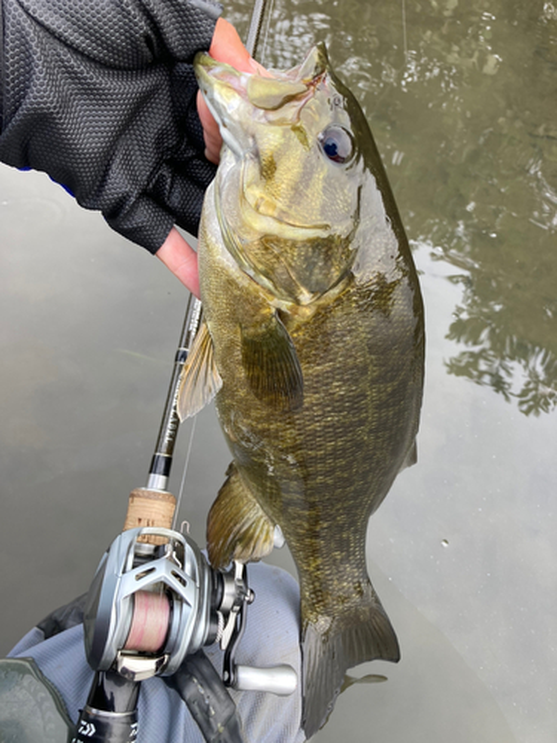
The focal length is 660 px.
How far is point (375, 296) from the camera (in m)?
0.260
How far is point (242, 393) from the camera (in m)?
0.279
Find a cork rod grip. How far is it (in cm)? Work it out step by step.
Position in the image: (150, 511)
Endpoints: (146, 541), (153, 491)
Size in the image = √((153 − 146)² + (541 − 491)²) = 50 px
True size ≈ 2.6 cm
Depth = focal length × true size / size in the image = 660 × 2.6 / 50 = 34.3 cm
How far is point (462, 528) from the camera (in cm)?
45.0
